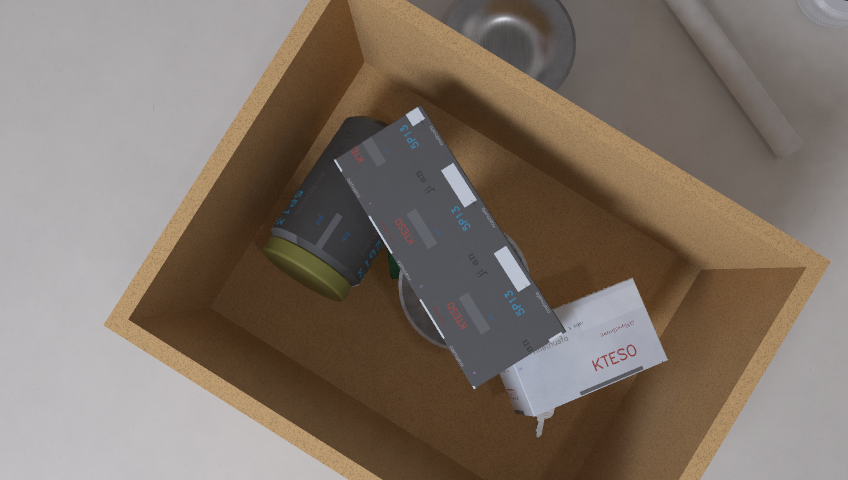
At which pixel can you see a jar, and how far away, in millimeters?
[327, 223], 667 millimeters

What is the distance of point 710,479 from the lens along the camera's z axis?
780 mm

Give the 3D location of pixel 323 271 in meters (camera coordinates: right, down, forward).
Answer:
(-0.080, 0.025, 0.665)

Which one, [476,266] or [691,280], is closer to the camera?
[476,266]

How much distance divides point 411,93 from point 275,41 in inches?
5.53

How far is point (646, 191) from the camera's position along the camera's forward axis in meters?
0.630

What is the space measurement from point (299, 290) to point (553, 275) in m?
0.241

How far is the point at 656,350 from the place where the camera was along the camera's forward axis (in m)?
0.654

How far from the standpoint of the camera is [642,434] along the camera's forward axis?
0.677 meters

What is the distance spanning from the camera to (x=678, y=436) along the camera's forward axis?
60.6cm

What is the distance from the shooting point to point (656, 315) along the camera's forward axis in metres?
0.784

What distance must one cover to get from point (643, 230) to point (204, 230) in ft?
1.308

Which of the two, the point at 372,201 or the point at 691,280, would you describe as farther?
the point at 691,280

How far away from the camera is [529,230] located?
78.7cm

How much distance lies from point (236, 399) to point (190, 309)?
0.176 metres

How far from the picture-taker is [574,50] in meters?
0.763

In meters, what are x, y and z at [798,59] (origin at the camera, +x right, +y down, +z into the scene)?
(0.360, -0.173, 0.797)

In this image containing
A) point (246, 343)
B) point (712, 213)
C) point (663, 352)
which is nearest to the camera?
point (712, 213)
